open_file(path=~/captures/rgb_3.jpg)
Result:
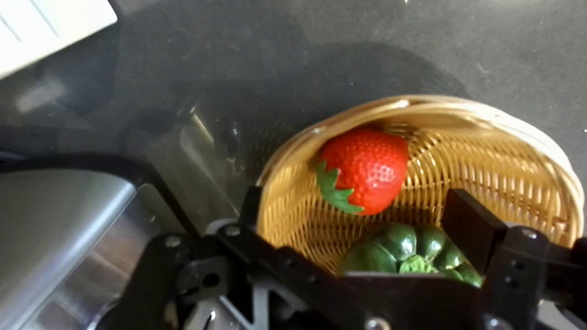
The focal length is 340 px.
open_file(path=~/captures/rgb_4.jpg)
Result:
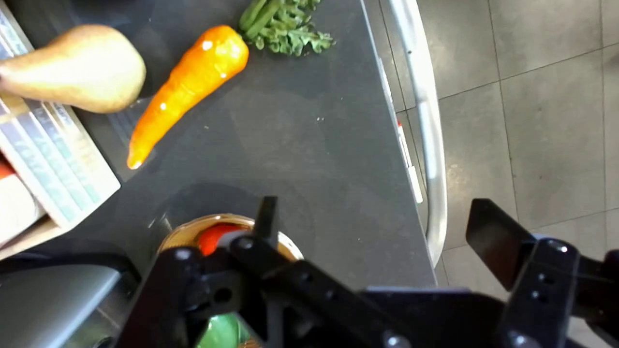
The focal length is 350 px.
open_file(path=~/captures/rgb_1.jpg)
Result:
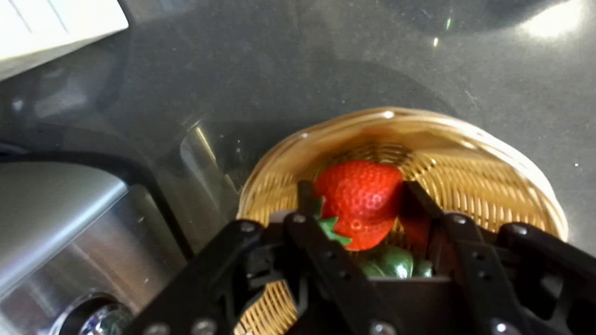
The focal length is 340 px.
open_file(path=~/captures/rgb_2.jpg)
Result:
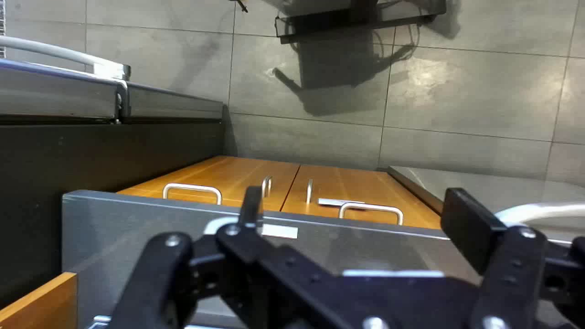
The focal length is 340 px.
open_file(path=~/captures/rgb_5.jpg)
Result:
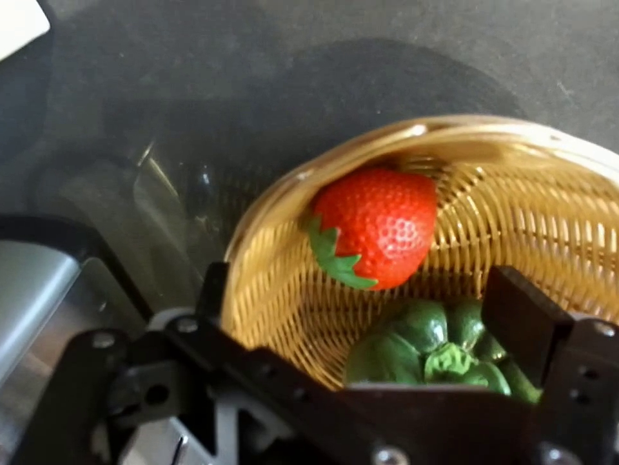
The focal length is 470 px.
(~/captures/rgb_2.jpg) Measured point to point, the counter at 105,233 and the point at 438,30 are 1.199 m apart.
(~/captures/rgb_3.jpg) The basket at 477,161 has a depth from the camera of 0.173 m.
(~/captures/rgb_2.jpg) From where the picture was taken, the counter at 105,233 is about 0.489 m away.
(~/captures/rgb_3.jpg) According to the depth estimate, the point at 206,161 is 0.224 m from the camera.
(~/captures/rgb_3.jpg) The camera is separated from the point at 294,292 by 0.081 m.
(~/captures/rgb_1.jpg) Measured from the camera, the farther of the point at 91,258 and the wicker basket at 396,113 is the point at 91,258.
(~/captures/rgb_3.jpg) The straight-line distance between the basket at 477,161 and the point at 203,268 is 0.144 m.
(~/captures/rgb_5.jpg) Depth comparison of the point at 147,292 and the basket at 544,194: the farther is the point at 147,292.
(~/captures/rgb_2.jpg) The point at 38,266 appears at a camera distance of 0.453 m.
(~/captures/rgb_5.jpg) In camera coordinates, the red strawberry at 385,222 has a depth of 0.162 m.
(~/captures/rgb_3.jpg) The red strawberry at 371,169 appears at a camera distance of 0.162 m.
